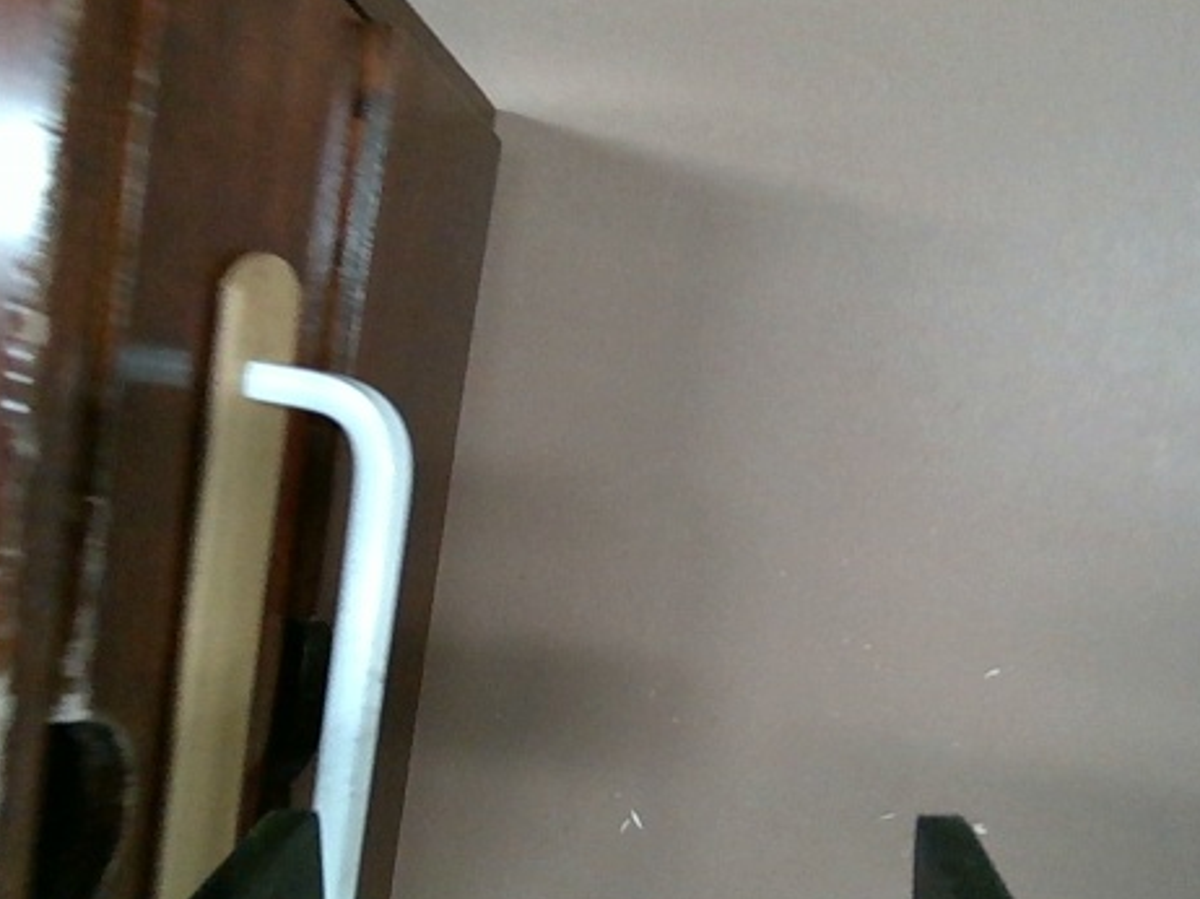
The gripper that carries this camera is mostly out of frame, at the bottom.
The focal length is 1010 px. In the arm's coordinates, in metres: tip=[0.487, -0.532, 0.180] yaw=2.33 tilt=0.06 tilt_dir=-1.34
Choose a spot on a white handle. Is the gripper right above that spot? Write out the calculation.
White handle: pixel (380, 448)
Where the gripper would land: (680, 636)
Offset right in the image ~ -0.048 m
Offset up in the image ~ 0.068 m
Image right, in the arm's axes = (cos(yaw), sin(yaw)) = (cos(2.33), sin(2.33)) = (-0.688, 0.725)
Image up, in the arm's axes = (-sin(yaw), cos(yaw)) = (-0.725, -0.688)
Move = offset right * image right + offset up * image up = -0.048 * (-0.688, 0.725) + 0.068 * (-0.725, -0.688) = (-0.016, -0.082) m
New position = tip + move = (0.487, -0.532) + (-0.016, -0.082) = (0.471, -0.614) m
Distance to move = sqrt((-0.016)**2 + (-0.082)**2) = 0.084 m
Lined up (within 0.02 m)? 0.084 >= 0.02, so no
